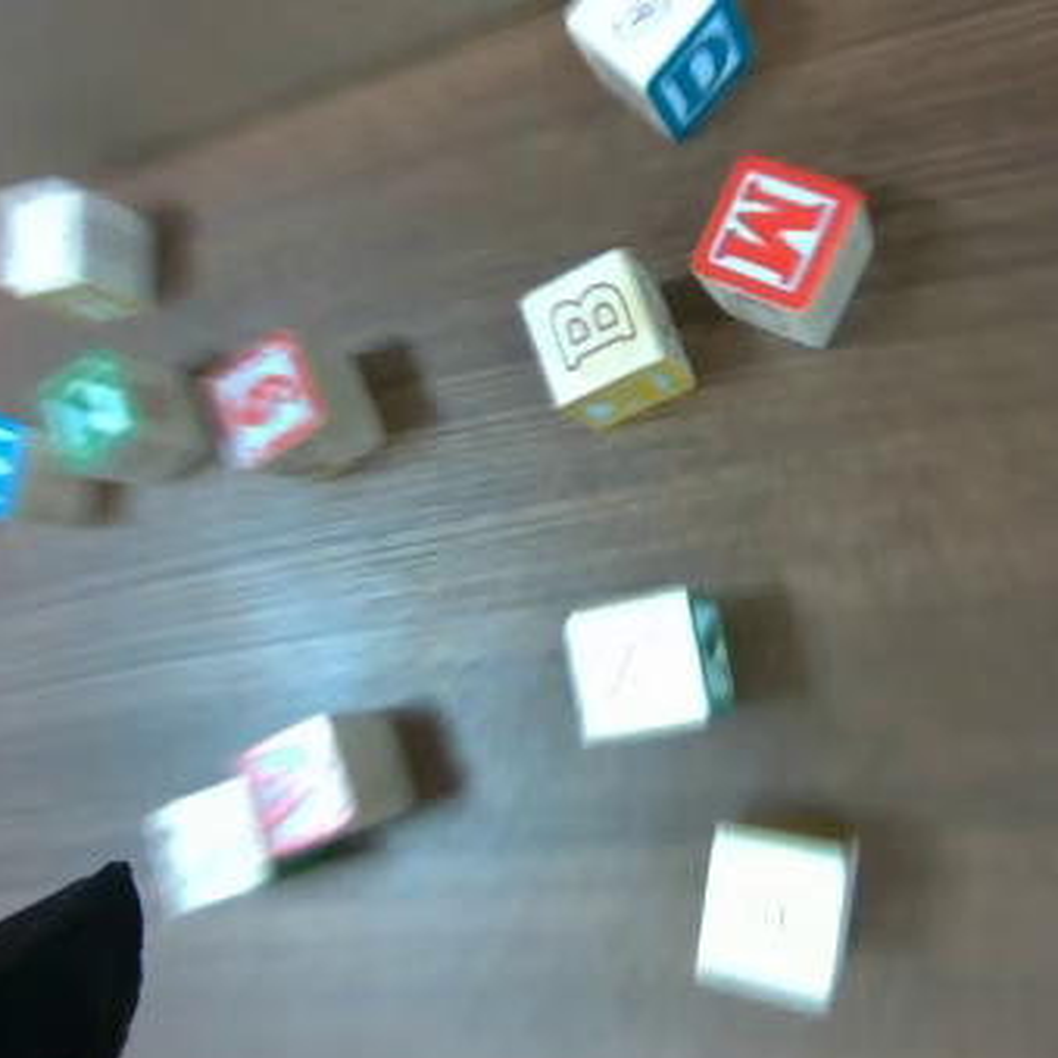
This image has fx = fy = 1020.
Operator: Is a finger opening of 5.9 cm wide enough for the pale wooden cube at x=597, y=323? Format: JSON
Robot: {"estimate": true}
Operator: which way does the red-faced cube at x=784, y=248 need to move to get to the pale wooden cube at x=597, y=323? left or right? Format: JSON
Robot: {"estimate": "left"}
